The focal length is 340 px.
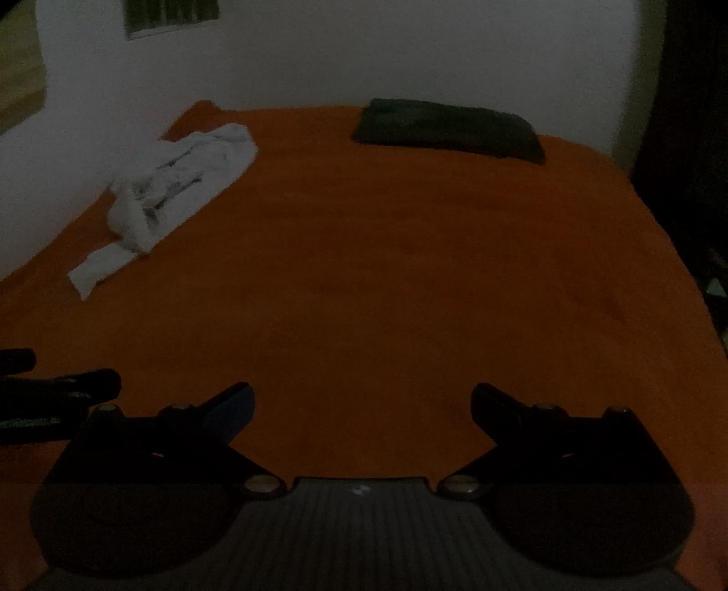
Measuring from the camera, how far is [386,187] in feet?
2.239

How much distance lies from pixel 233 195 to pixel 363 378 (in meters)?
0.539

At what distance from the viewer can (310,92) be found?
1.196 m

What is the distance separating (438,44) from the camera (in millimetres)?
967

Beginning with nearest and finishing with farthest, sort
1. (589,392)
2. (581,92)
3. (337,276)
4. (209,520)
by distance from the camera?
1. (209,520)
2. (589,392)
3. (337,276)
4. (581,92)

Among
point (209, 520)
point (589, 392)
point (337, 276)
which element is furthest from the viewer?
point (337, 276)

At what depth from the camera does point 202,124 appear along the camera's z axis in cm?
101.6

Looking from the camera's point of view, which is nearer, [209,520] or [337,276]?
[209,520]

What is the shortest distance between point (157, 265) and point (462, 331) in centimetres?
53.5

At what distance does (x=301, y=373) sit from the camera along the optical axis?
0.398 m

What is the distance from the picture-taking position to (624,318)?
43.0 centimetres

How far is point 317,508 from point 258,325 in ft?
1.373

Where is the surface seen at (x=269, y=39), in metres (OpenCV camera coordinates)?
(-0.396, -1.114, 1.039)

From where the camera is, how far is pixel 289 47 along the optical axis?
106.3 centimetres

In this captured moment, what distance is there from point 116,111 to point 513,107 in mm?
1394

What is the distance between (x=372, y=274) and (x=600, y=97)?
131.4 cm

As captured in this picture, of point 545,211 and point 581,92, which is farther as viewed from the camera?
point 581,92

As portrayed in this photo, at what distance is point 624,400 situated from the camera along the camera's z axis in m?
0.341

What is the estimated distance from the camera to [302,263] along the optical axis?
52.3 cm

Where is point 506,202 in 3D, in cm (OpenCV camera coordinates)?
(29.1, -22.1, 64.2)

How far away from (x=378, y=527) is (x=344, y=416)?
325 millimetres

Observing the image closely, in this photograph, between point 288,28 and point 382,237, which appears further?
point 288,28

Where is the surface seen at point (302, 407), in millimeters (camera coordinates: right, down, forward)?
(-71, 110, 369)
